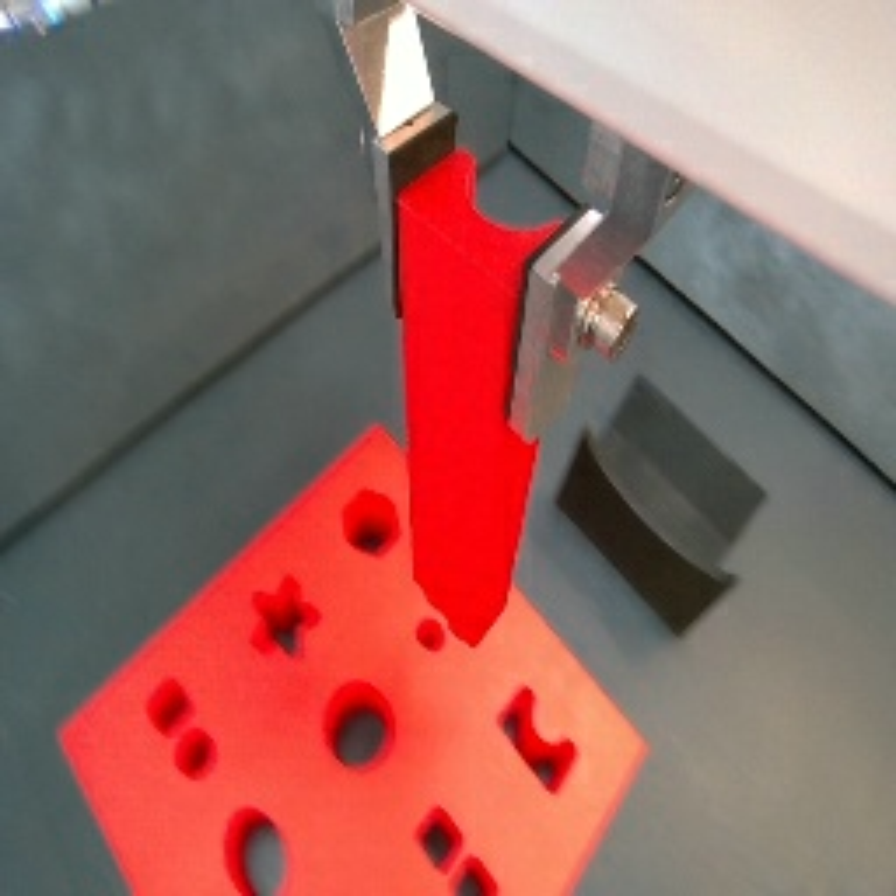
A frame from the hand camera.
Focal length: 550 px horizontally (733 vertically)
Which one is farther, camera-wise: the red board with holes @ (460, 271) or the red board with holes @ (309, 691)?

The red board with holes @ (309, 691)

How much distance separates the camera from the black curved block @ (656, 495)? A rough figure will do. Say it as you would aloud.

Seventeen inches

